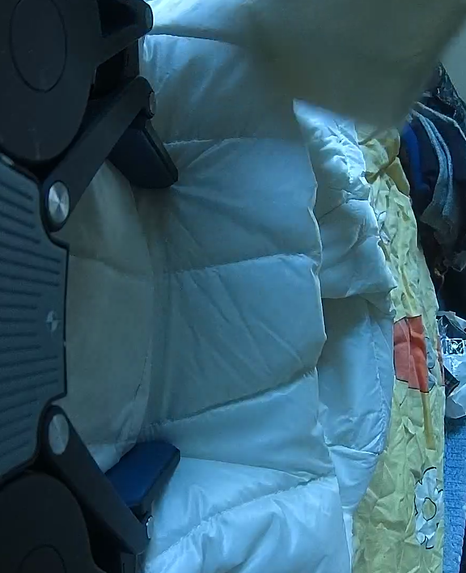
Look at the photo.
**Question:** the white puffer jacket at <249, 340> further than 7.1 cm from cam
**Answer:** Yes.

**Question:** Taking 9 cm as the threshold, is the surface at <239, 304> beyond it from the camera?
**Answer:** Yes.

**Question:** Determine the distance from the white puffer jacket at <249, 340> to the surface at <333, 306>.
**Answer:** 6.6 cm.

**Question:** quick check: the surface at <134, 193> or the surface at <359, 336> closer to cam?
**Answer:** The surface at <134, 193>.

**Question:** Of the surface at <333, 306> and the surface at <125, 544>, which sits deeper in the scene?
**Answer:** The surface at <333, 306>.

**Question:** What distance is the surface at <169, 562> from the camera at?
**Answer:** 10.3 cm.

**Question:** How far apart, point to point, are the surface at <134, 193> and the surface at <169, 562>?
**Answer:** 12.2 cm.

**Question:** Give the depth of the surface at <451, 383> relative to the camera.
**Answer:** 53.1 cm.

